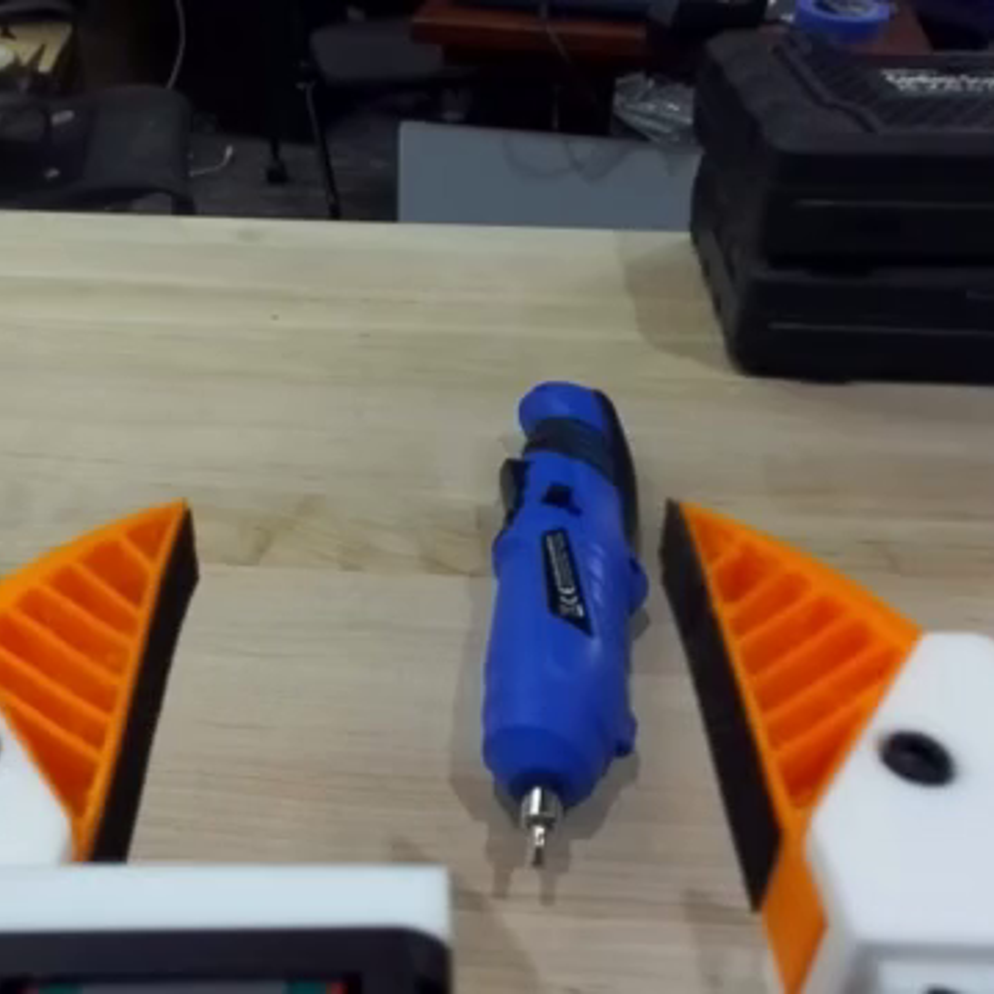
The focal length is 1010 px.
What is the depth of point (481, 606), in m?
0.393
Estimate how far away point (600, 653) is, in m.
0.321
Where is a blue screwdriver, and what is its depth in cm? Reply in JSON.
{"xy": [559, 722], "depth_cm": 30.0}
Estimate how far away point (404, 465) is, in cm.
45.9
